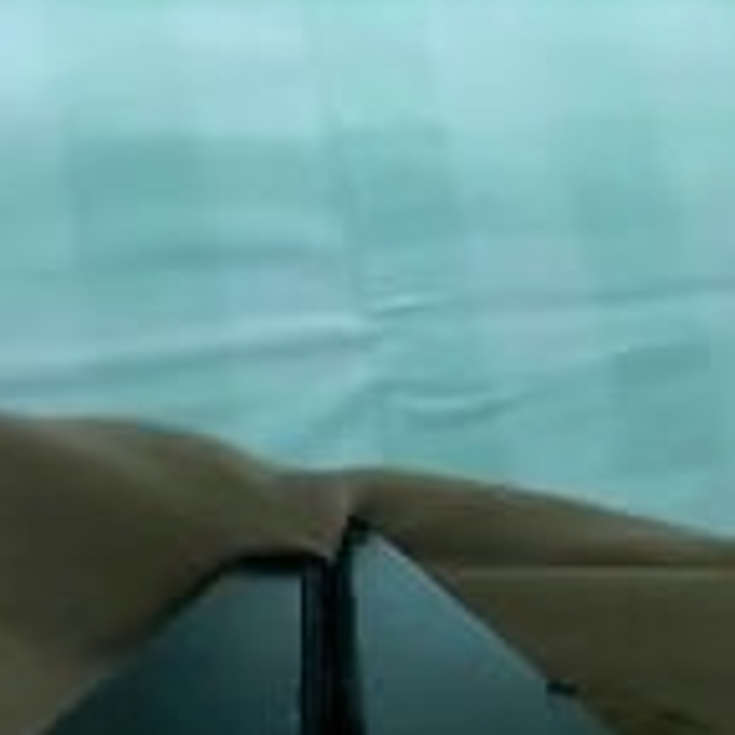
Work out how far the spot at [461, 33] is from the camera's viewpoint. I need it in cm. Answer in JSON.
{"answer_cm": 36.2}
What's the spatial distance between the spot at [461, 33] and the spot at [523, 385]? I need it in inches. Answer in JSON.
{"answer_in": 4.2}
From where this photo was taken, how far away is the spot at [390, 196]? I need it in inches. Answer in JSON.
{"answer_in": 13.6}
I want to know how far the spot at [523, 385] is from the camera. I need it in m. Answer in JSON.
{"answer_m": 0.355}
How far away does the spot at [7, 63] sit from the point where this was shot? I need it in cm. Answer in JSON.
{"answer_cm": 31.5}
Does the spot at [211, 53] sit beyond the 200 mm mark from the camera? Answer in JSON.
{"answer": true}
